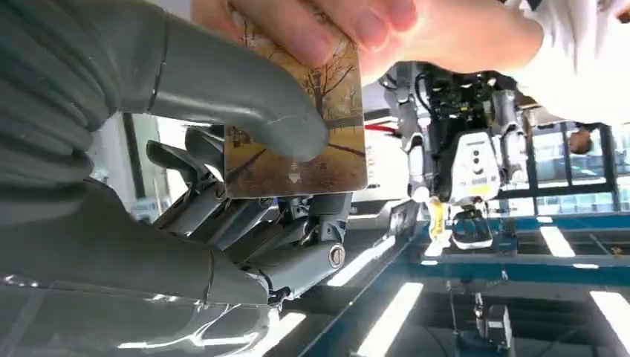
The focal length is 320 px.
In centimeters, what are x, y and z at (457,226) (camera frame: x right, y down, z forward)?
(84.1, 27.0, 189.9)

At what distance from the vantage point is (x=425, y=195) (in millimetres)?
1777

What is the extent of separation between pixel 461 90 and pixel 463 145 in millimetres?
328

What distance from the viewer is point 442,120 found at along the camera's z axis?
180.9 centimetres

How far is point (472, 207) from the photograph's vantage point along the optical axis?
1815 mm

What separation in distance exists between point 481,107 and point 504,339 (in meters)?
1.301

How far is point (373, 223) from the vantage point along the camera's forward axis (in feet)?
25.383

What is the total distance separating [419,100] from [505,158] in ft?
1.952

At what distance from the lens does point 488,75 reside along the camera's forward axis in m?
1.815

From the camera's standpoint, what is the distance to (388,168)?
7.515 metres

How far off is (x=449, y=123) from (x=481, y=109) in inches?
7.20

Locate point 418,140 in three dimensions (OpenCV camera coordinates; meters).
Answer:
(0.565, -0.219, 1.758)

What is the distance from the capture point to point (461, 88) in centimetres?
178.2

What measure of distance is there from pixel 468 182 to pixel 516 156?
386mm

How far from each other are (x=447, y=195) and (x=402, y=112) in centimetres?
52.3

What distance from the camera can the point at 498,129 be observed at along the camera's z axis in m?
1.851

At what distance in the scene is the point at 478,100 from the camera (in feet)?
5.756

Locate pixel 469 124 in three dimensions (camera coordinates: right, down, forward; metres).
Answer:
(0.871, -0.318, 1.805)
